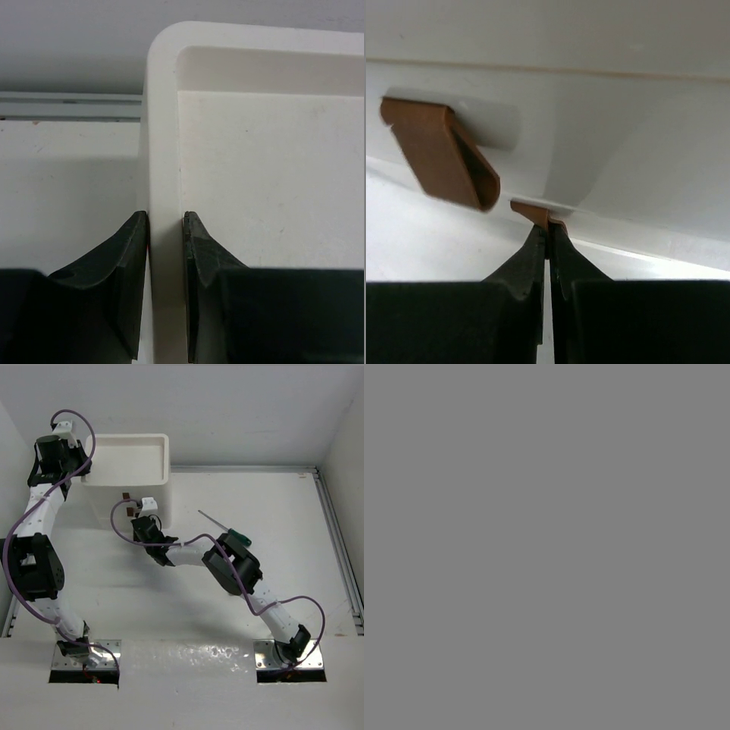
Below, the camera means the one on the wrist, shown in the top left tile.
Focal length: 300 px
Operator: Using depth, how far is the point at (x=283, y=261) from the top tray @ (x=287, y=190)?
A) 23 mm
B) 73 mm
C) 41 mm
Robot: C) 41 mm
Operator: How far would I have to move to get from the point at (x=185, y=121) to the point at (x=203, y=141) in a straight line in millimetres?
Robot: 16 mm
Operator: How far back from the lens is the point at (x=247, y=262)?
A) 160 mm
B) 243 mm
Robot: A) 160 mm
